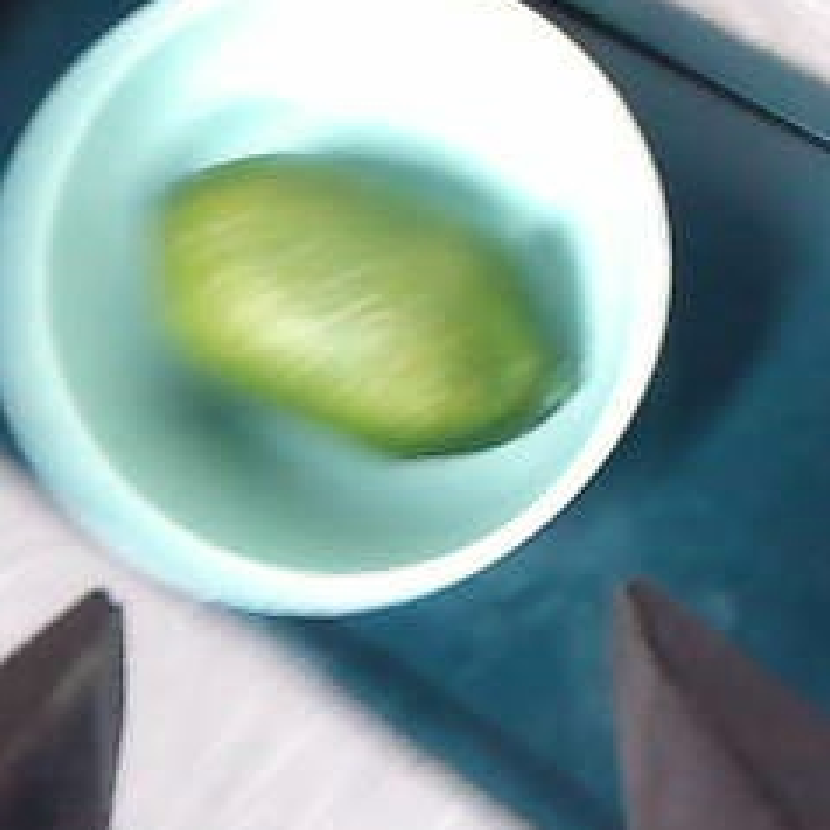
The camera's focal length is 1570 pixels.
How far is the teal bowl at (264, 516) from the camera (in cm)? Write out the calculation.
True size ≈ 12.0 cm
Edges: (91, 48), (555, 511)
Size in the image = √((555 - 91)² + (511 - 48)²) = 655 px
Depth = focal length × true size / size in the image = 1570 × 12.0 / 655 = 28.8 cm
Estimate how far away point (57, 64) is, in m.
0.361
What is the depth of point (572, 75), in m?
0.279
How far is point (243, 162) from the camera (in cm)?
30.0
